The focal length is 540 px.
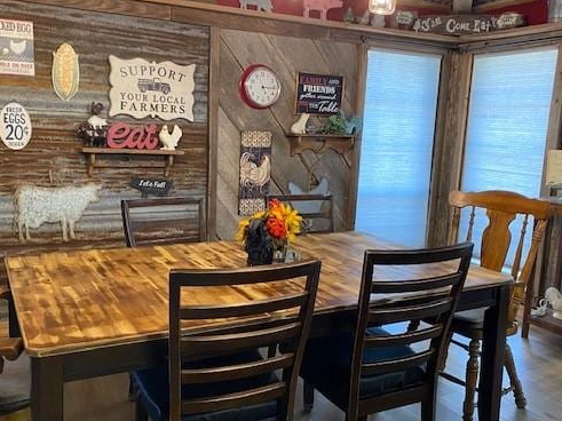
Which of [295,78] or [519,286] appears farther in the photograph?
[295,78]

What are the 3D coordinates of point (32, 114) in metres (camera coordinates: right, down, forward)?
(-1.43, -0.55, 3.16)

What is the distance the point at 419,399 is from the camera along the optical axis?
1.98 m

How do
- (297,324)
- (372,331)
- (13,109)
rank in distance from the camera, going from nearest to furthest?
(297,324), (372,331), (13,109)

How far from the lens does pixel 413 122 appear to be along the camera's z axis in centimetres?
451

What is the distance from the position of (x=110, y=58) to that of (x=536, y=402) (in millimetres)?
3042

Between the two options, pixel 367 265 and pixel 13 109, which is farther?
pixel 13 109

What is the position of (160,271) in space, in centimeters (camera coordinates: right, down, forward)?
(-46, 24, 210)

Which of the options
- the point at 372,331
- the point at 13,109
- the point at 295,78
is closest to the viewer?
the point at 372,331

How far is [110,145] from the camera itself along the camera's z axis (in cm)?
336

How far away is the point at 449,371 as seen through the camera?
301cm

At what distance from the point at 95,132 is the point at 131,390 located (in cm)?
154

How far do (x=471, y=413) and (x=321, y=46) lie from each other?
2703 mm

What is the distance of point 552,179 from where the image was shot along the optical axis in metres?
3.60

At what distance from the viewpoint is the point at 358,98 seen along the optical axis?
4.18 meters

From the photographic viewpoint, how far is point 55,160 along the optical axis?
3260mm

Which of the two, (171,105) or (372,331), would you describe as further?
(171,105)

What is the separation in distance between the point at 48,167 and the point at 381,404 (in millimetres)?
2378

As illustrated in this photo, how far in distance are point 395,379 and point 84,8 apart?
2.66 metres

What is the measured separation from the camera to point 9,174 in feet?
10.3

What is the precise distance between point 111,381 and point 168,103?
5.67 ft

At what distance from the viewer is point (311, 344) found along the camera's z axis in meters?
2.12

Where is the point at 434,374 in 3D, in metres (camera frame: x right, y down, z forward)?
(0.56, 0.60, 1.98)
